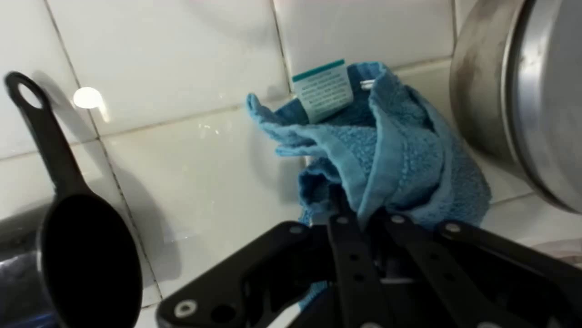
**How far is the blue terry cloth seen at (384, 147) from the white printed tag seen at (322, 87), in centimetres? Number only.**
6.0

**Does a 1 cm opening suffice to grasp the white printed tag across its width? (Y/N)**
N

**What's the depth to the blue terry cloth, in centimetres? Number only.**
13.7

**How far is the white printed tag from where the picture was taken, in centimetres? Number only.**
18.0

